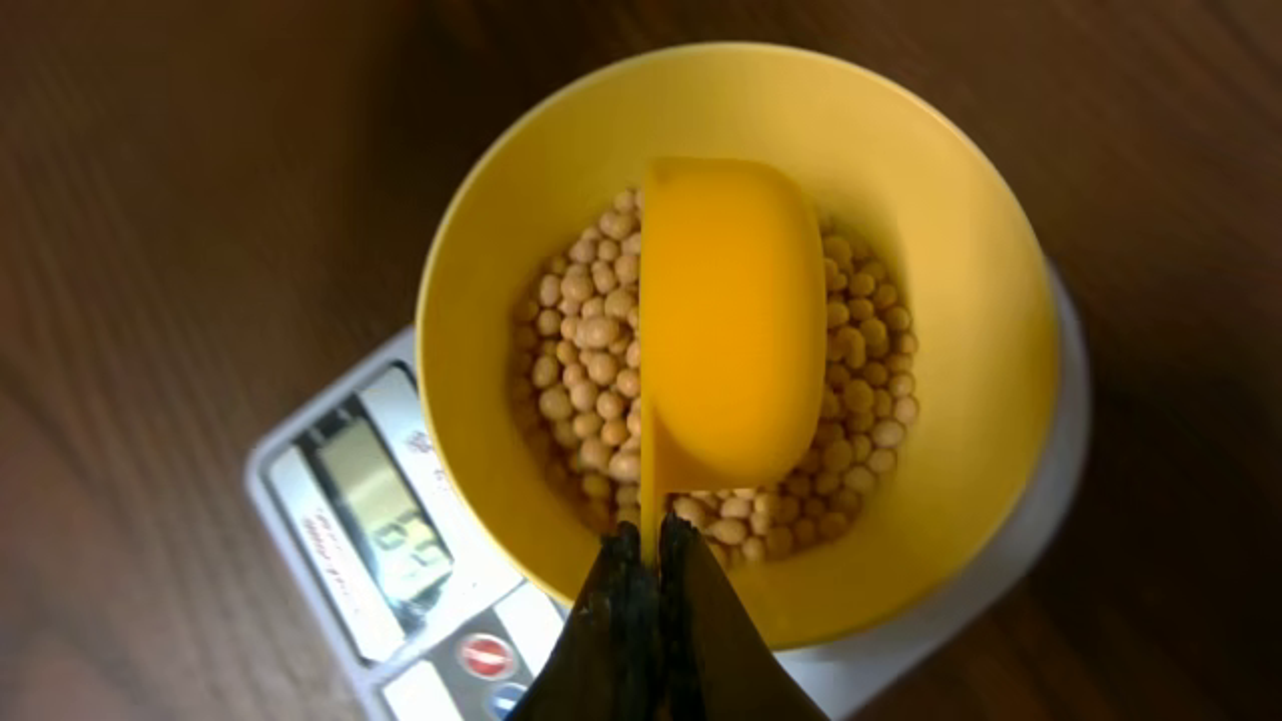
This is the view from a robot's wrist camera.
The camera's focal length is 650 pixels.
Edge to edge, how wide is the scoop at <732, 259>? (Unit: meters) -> 0.029 m.
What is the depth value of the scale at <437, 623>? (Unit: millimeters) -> 176 mm.
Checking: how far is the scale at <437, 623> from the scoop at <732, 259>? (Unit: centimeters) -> 13.3 cm.
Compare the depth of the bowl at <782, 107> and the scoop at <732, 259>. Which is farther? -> The bowl.
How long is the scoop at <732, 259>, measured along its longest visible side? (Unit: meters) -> 0.055 m.
